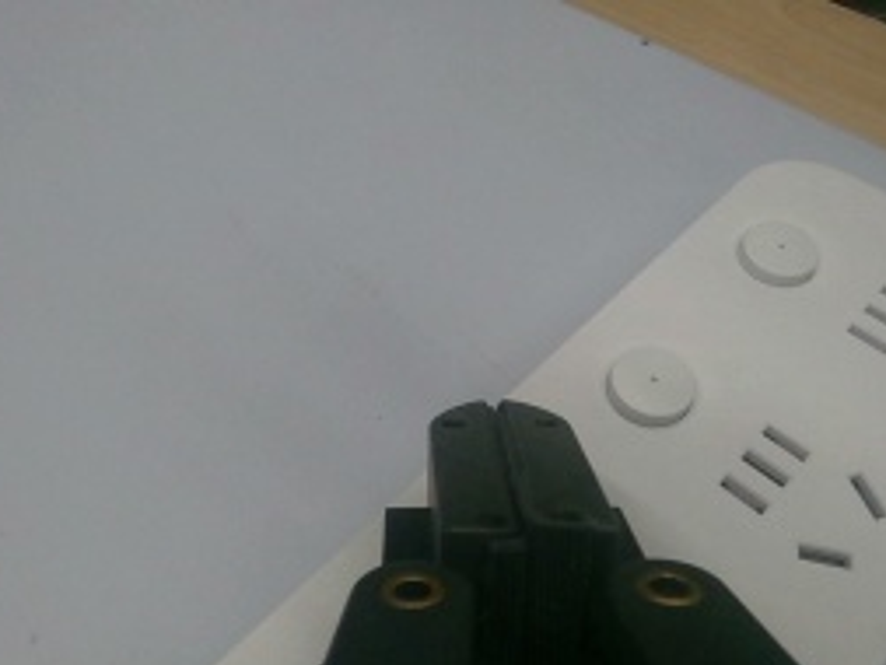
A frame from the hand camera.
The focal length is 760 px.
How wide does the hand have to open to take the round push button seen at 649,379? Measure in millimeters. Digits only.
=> 15
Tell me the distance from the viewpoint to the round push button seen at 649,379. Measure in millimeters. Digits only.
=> 128
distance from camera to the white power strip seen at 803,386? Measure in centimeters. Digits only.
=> 13.1
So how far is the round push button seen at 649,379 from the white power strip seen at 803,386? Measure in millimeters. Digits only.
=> 28
